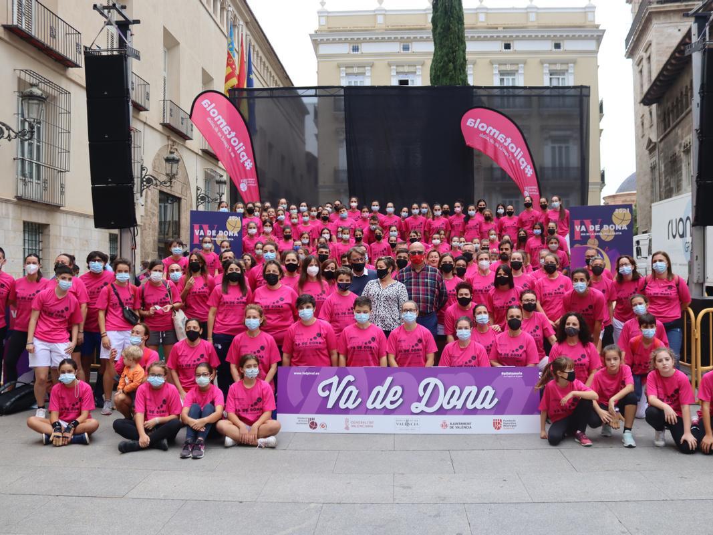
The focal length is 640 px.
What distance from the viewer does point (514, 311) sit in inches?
276

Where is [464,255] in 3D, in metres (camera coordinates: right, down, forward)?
(1.68, -0.19, 9.93)

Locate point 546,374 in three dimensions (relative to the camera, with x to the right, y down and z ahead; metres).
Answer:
(1.96, 1.11, 6.59)

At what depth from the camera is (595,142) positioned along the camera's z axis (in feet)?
118

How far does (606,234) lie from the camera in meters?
12.7

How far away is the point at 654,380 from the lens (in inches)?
253

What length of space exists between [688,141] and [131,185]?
38715 mm

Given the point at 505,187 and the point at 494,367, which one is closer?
the point at 494,367

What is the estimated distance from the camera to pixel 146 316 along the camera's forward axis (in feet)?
26.9

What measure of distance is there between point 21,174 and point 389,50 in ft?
125

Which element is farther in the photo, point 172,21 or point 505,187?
point 172,21

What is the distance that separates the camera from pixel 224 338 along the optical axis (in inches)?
303

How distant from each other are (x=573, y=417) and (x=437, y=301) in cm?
225

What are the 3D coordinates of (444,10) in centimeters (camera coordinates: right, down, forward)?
(336, -979, 2438)

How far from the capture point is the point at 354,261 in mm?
8494

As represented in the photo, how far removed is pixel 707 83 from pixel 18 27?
13.5 meters

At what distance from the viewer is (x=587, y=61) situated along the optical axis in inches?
1806

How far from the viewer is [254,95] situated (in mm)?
18592

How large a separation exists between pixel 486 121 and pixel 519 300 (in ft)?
35.0

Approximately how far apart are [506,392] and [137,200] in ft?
57.4

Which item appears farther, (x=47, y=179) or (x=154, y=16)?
(x=154, y=16)

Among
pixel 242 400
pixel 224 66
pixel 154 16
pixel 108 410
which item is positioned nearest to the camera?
pixel 242 400

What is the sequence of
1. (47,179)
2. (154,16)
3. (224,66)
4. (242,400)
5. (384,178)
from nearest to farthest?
1. (242,400)
2. (47,179)
3. (384,178)
4. (154,16)
5. (224,66)
